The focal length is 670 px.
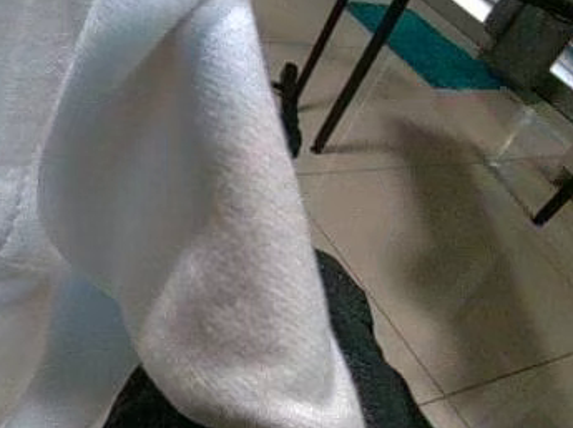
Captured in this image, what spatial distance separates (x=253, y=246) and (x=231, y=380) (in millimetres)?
12

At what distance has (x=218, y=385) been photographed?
0.058 m

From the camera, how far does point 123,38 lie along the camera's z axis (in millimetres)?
61

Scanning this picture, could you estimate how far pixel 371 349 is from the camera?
0.074 meters

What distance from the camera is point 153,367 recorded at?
62 mm

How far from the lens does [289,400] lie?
57 millimetres

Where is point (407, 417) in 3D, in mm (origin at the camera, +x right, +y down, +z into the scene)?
(11, 19, 65)

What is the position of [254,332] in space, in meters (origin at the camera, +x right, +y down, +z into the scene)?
(-0.003, 0.010, 0.058)

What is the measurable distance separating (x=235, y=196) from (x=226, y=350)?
1.3 centimetres

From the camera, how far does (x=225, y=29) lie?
0.060 meters

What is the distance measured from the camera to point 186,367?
60mm

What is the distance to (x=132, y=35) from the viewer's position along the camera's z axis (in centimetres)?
6.1

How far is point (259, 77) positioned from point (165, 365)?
0.028 metres

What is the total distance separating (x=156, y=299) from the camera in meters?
0.063

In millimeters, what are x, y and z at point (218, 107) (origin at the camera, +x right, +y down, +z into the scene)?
(-6, -9, 59)
